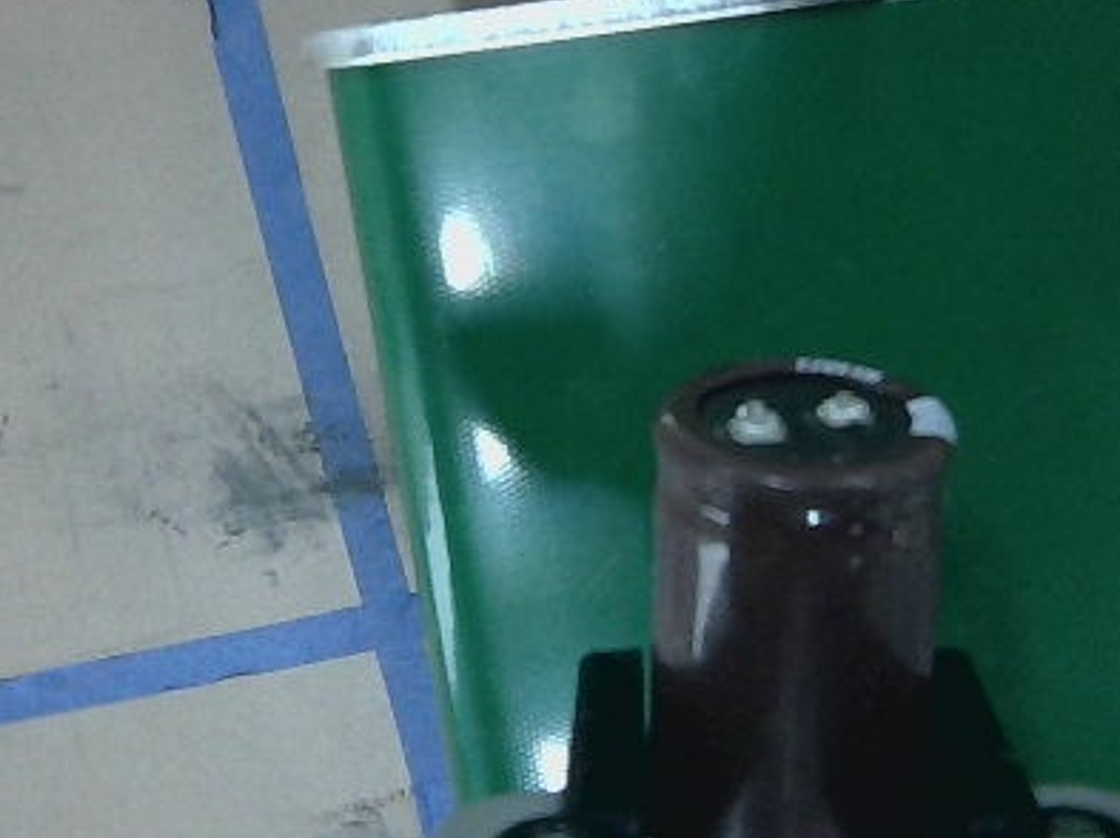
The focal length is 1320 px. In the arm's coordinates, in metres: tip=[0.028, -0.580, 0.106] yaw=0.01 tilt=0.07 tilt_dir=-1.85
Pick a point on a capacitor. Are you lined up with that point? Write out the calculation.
Capacitor: at (796, 628)
Going straight down, the gripper lands at: (770, 734)
Offset right in the image: about 0.000 m
Offset up in the image: about 0.026 m
Image right, in the arm's axes = (cos(yaw), sin(yaw)) = (cos(0.01), sin(0.01)) = (1.000, 0.010)
Image up, in the arm's axes = (-sin(yaw), cos(yaw)) = (-0.010, 1.000)
Move = offset right * image right + offset up * image up = 0.000 * (1.000, 0.010) + 0.026 * (-0.010, 1.000) = (0.000, 0.026) m
New position = tip + move = (0.028, -0.580) + (0.000, 0.026) = (0.028, -0.554) m
Distance to move = sqrt(0.000^2 + 0.026^2) = 0.026 m
Lined up (within 0.02 m)? 0.026 >= 0.02, so no
